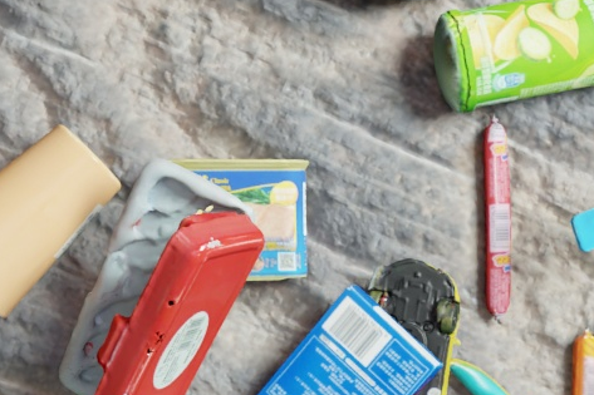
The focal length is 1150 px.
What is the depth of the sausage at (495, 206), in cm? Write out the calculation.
Opposite edges: (497, 119), (499, 316)
Physical size ≈ 14.6 cm
Size in the image = √((499 - 497)² + (316 - 119)²) = 197 px
Distance from the camera = focal length × physical size / size in the image = 1150 × 14.6 / 197 = 85.2 cm
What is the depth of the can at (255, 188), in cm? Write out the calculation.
Opposite edges: (174, 161), (308, 161)
Physical size ≈ 9.4 cm
Size in the image = 308 - 174 = 134 px
Distance from the camera = focal length × physical size / size in the image = 1150 × 9.4 / 134 = 80.7 cm
